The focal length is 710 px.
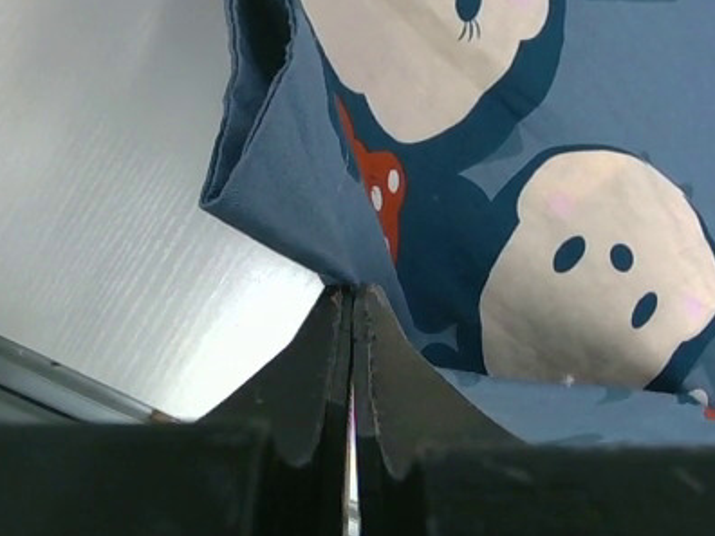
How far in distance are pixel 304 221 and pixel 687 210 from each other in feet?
0.846

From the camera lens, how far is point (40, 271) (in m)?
0.265

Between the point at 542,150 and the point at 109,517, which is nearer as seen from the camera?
the point at 109,517

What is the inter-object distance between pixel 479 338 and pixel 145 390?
15.1 centimetres

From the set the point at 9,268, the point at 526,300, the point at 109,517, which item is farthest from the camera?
the point at 526,300

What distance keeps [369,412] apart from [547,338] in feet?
0.917

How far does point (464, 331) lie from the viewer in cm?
33.0

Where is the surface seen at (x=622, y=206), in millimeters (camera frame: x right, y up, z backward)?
(128, 30, -342)

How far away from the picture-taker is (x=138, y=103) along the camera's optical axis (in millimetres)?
259

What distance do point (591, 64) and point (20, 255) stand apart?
0.253 metres

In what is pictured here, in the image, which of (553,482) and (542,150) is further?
(542,150)

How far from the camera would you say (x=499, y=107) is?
1.003ft

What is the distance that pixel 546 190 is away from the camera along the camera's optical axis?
12.79 inches

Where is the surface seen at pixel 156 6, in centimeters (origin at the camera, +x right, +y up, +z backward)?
(-7.4, 9.6, -25.1)

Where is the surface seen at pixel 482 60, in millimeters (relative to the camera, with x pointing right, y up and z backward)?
(54, 89, -297)

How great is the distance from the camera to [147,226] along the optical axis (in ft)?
0.896

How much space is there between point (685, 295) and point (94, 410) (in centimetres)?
29.1

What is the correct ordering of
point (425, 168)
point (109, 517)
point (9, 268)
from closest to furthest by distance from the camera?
point (109, 517), point (9, 268), point (425, 168)

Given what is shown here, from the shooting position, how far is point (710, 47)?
0.332m

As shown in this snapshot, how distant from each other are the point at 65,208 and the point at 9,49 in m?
0.060

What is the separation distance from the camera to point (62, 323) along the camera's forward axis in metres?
0.274

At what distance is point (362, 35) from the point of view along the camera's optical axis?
276 millimetres

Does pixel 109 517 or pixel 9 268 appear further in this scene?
pixel 9 268
